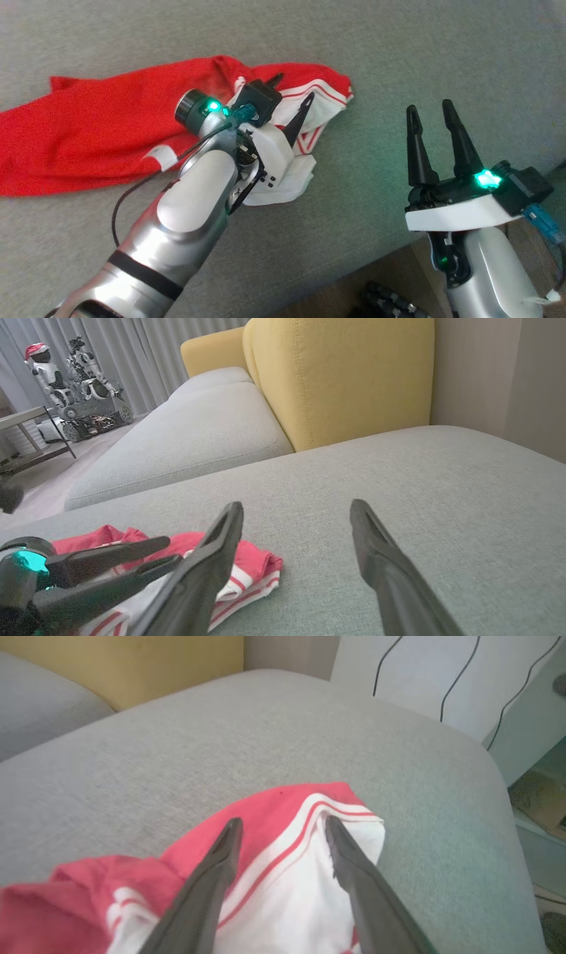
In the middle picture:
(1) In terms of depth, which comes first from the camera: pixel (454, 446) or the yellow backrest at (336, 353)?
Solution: pixel (454, 446)
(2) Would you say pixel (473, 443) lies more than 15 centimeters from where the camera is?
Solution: yep
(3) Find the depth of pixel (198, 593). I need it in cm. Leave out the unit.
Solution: 7.0
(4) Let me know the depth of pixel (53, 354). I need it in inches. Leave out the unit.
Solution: 124.1
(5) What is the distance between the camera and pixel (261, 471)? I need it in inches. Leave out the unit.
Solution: 16.0
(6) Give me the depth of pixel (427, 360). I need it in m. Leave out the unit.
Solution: 0.529
